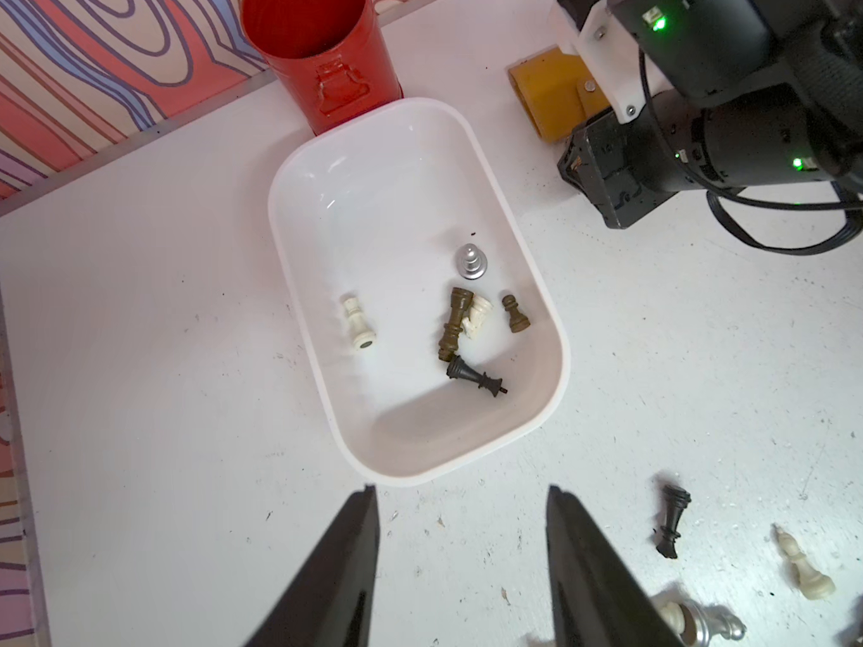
> Give me the fingertip distance to the storage box located at (418, 448). Answer in cm. A rough figure will do. Leave out the unit.
24
